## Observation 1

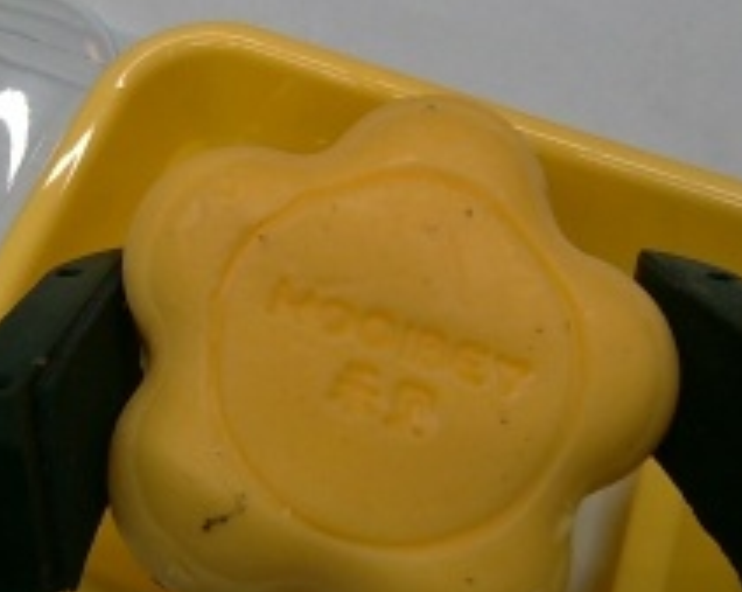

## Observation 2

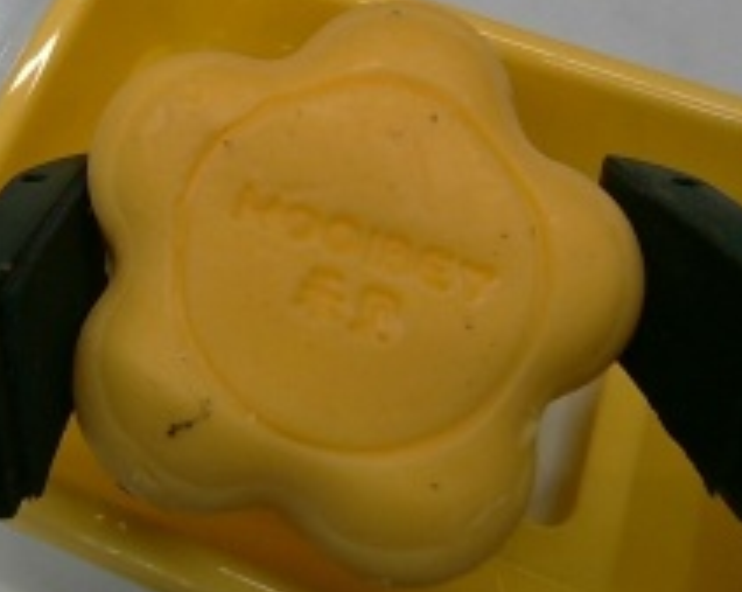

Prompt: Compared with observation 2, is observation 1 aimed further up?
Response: Yes.

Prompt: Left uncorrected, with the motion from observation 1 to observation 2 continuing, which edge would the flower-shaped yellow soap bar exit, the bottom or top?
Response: Top.

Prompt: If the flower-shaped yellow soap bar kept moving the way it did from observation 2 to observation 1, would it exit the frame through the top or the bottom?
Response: The bottom.

